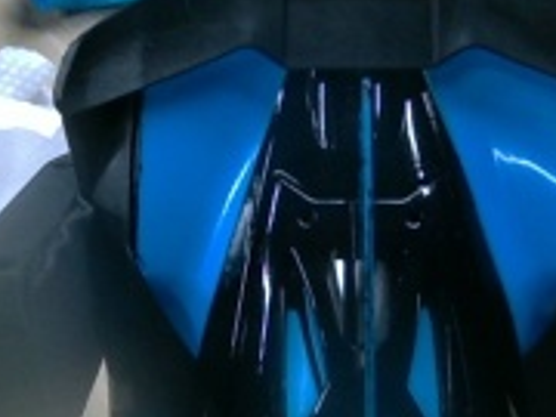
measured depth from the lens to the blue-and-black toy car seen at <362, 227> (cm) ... 8.0
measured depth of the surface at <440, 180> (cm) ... 7.9
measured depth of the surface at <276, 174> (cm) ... 7.9
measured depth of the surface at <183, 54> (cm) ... 7.3
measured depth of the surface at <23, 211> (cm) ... 7.8
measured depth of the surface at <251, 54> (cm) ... 7.4
